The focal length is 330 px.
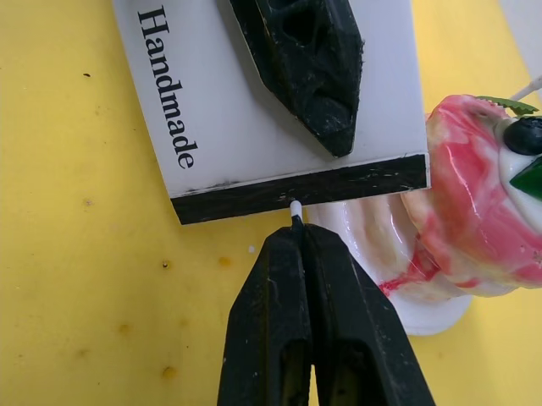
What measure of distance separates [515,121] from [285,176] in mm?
88

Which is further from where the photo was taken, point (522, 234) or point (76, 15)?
point (76, 15)

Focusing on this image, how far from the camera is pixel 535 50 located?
17.14 inches

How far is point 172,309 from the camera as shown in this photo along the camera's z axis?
0.373 feet

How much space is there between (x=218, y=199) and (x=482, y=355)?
180mm

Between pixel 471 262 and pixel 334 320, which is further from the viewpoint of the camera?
pixel 471 262

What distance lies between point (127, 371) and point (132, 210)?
52 millimetres

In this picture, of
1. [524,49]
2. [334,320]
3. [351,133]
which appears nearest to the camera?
[334,320]

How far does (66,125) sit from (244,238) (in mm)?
77

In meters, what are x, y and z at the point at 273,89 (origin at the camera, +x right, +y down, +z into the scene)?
(0.001, -0.030, 0.090)

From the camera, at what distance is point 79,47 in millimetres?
126

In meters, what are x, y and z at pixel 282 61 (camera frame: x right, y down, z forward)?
(0.003, -0.035, 0.084)

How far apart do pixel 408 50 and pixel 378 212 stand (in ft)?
0.22

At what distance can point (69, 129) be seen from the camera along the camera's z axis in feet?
0.38

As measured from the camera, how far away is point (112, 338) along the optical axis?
10.3 centimetres

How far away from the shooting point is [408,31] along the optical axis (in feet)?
0.29

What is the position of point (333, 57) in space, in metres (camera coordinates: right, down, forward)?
(0.016, -0.036, 0.083)

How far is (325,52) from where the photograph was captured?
0.08 metres

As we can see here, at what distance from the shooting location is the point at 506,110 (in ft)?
0.41

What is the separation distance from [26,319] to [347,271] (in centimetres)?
9.1

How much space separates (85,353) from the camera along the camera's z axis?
0.10 m

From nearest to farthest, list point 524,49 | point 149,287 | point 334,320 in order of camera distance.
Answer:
1. point 334,320
2. point 149,287
3. point 524,49

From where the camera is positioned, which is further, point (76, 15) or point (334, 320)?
point (76, 15)
